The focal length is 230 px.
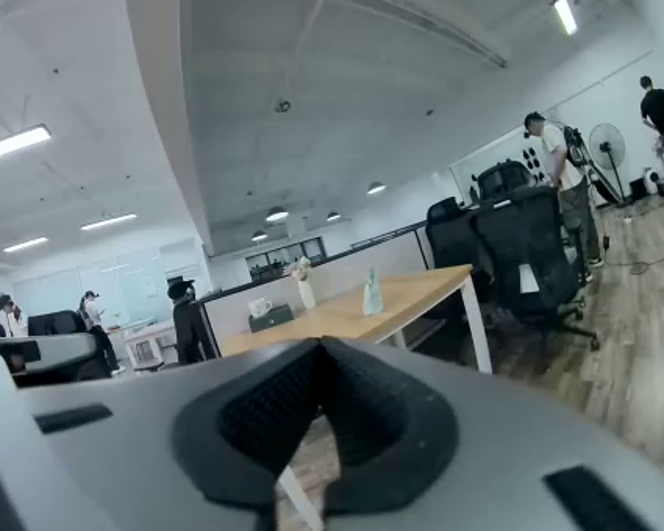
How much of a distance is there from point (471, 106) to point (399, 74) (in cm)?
225.1

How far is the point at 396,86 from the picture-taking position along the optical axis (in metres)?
3.447

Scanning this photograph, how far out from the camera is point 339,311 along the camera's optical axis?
3.952 ft

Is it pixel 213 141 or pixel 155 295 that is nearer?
pixel 213 141

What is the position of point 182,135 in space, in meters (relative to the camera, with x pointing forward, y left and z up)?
(1.337, 1.091, 0.906)

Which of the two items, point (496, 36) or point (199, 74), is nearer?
point (199, 74)

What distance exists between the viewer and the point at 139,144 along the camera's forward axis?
110.34 inches

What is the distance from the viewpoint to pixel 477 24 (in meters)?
1.989

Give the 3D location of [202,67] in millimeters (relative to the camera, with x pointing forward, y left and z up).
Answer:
(1956, 1566, 2307)

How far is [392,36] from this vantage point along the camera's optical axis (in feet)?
7.369

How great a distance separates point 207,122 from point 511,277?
4185mm

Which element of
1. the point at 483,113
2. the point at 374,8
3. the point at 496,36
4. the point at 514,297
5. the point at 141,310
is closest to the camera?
the point at 514,297

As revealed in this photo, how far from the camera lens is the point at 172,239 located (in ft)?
15.472

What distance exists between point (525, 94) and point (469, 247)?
4.252m

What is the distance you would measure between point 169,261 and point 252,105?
3.831 m

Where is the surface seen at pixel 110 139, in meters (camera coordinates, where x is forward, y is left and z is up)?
(2.381, 3.398, 1.755)

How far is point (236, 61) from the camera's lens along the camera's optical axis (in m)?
2.055

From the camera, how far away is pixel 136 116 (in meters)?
2.231

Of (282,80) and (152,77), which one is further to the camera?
(282,80)

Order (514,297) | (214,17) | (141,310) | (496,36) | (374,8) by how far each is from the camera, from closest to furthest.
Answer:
(514,297) → (214,17) → (374,8) → (496,36) → (141,310)

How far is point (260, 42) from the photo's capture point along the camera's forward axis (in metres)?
1.898

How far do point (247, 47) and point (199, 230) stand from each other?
10.590 ft

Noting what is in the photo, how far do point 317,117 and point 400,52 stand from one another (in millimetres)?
1869
